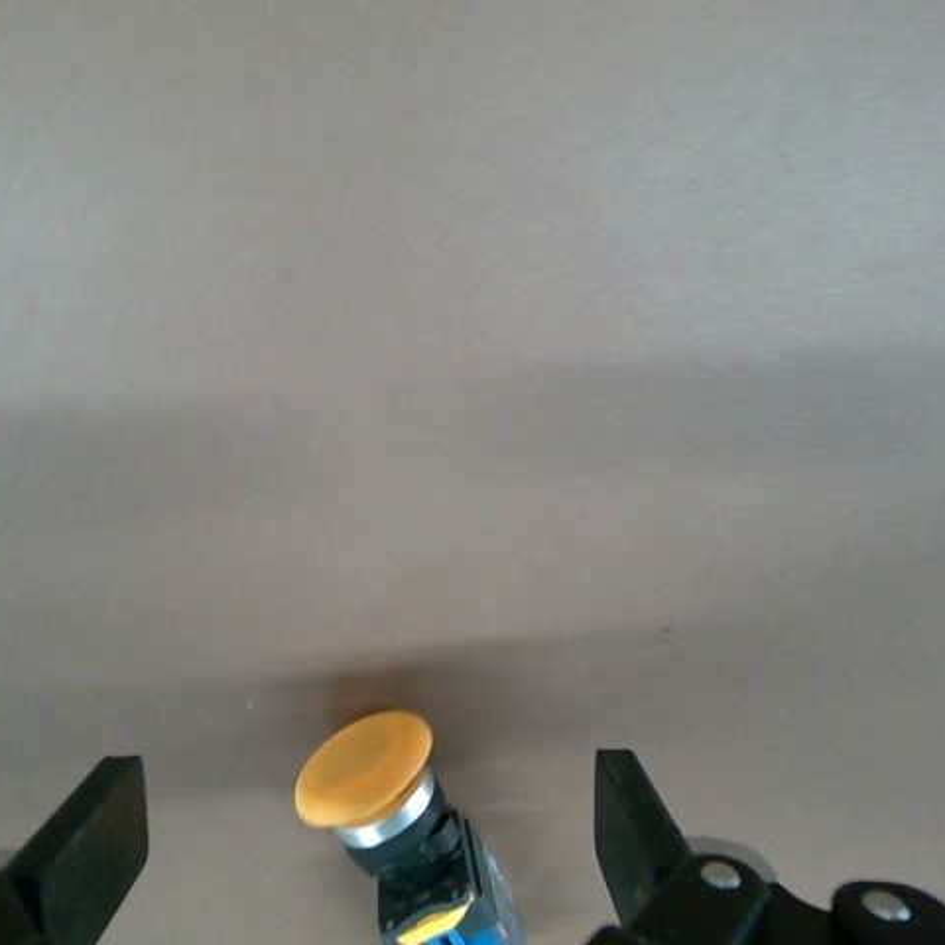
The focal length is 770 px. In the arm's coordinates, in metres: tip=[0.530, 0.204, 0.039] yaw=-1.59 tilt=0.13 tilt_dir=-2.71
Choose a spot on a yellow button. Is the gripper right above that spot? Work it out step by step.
Yellow button: at (367, 770)
Spot straight below the gripper: (376, 668)
Gap right in the picture ≈ -0.003 m
Gap up in the picture ≈ -0.017 m
Picture right, in the arm's axes = (cos(yaw), sin(yaw)) = (cos(-1.59), sin(-1.59)) = (-0.019, -1.000)
Picture up, in the arm's axes = (-sin(yaw), cos(yaw)) = (1.000, -0.019)
Move = gap right * picture right + gap up * picture up = -0.003 * (-0.019, -1.000) + (-0.017) * (1.000, -0.019) = (-0.017, 0.003) m
Goal = tip + move = (0.530, 0.204) + (-0.017, 0.003) = (0.513, 0.207) m
Length of the move = sqrt((-0.017)^2 + 0.003^2) = 0.017 m
Lined up (within 0.02 m)? 0.017 < 0.02, so yes
